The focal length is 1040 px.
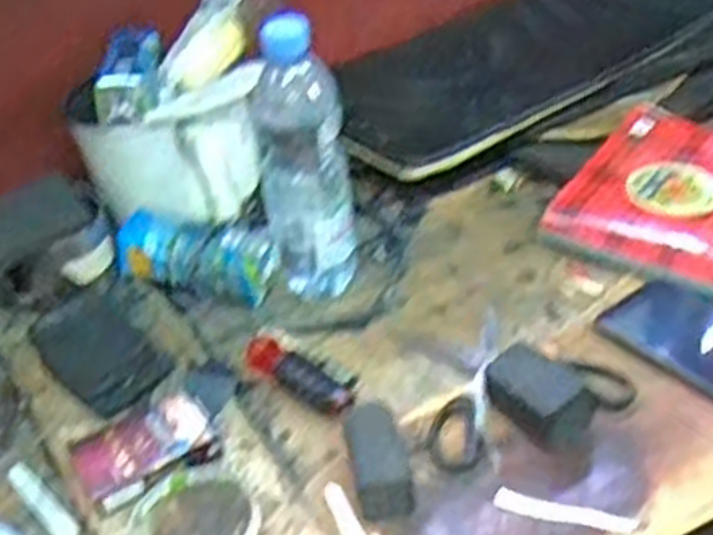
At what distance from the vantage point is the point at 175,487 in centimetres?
69.2

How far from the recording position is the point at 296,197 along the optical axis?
2.613ft

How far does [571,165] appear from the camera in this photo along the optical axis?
942 millimetres

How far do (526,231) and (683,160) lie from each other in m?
0.14

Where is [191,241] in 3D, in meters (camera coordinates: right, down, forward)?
(-0.134, -0.021, 0.842)

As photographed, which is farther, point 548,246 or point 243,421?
point 548,246

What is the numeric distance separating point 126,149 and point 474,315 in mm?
325

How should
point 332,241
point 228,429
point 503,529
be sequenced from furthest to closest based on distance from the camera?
point 332,241
point 228,429
point 503,529

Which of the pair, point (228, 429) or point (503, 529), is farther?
point (228, 429)

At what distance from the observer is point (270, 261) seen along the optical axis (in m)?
0.87

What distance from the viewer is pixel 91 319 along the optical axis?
31.60 inches

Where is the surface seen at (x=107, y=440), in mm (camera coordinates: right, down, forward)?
(-169, 117, 699)

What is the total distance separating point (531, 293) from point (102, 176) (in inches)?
15.16

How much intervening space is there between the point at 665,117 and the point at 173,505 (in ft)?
1.77

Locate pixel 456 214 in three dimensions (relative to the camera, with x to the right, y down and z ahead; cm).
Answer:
(8.8, -4.7, 91.8)

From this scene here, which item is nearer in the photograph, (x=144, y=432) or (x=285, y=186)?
(x=144, y=432)

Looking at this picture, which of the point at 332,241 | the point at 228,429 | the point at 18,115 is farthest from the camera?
the point at 18,115

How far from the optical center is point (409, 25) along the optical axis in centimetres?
106.3

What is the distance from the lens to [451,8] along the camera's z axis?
3.448 feet

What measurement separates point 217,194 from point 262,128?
119mm

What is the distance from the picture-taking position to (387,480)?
665 millimetres

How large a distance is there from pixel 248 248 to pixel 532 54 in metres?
0.37

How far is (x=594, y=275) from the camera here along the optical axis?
2.745 ft
